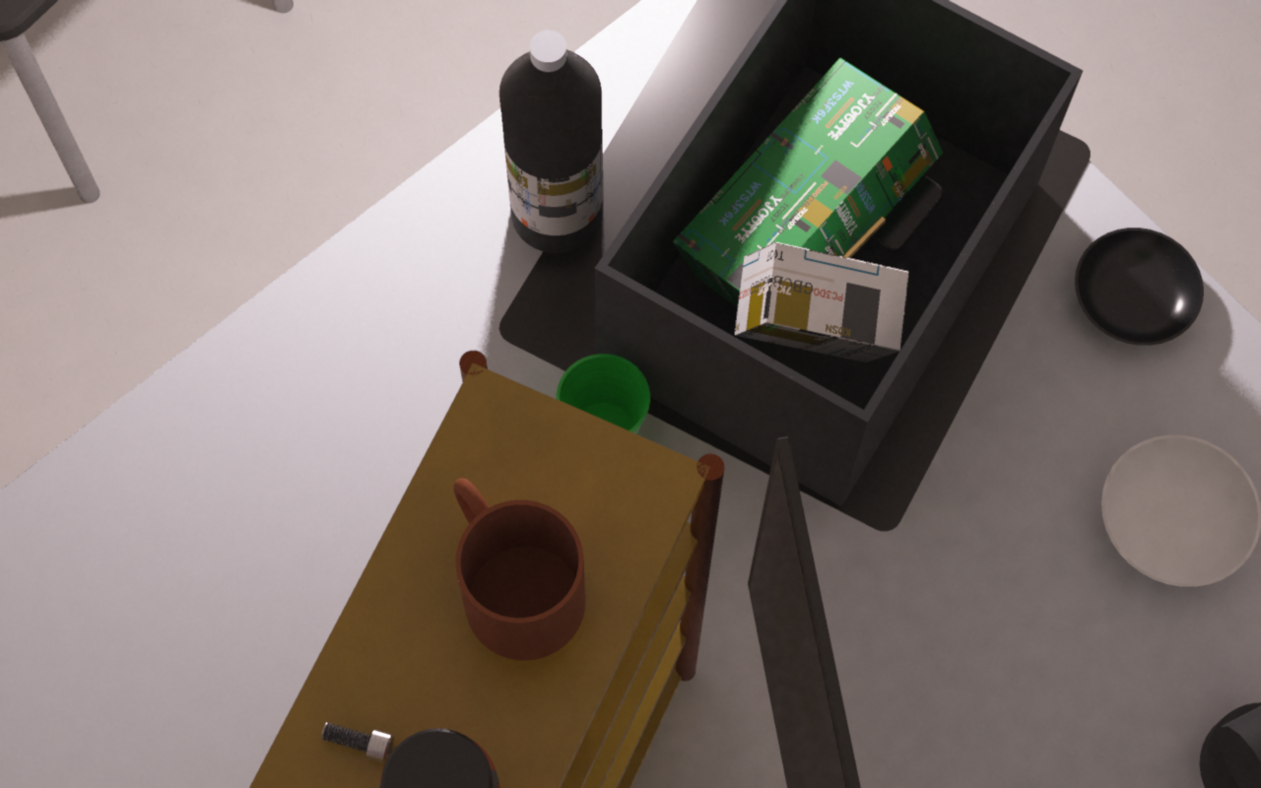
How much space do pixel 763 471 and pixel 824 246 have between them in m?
0.225

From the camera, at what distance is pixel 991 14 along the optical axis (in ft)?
10.141

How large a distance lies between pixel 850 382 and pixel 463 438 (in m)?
0.677

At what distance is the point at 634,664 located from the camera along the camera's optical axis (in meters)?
1.532

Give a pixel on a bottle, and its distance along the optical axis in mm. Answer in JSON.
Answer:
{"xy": [553, 145], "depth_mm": 1890}

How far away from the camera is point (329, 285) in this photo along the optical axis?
2084 millimetres

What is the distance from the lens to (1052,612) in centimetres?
197.6

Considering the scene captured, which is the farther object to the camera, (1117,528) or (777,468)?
(1117,528)

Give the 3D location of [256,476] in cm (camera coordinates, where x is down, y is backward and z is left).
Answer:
(7.4, -201.6, 33.9)

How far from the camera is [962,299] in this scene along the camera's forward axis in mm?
2034

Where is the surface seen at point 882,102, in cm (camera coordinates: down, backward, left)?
(-25.3, -193.2, -21.8)

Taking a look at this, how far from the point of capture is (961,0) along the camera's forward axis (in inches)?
121.99

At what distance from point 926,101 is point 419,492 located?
0.851 m

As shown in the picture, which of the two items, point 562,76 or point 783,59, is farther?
point 783,59

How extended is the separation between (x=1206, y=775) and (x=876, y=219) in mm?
557

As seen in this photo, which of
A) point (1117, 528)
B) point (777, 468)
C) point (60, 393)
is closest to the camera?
point (777, 468)

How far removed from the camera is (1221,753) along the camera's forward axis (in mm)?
1897

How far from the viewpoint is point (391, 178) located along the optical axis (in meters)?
2.994
